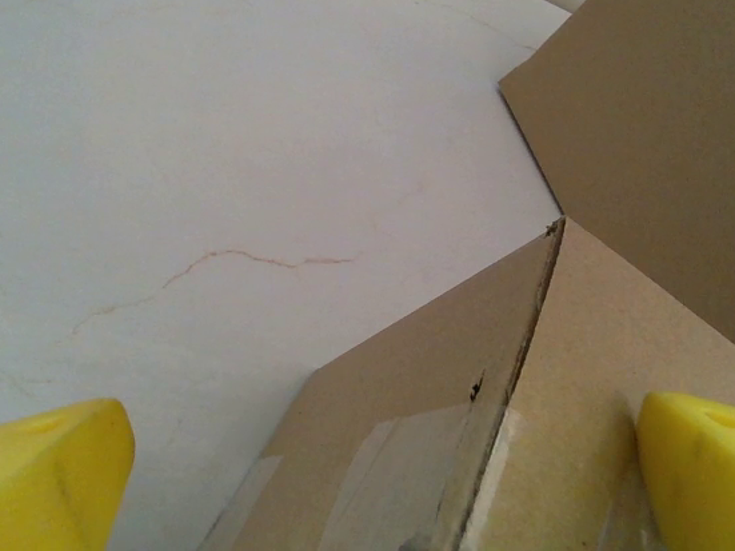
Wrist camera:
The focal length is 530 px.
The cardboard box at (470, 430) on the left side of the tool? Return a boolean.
false

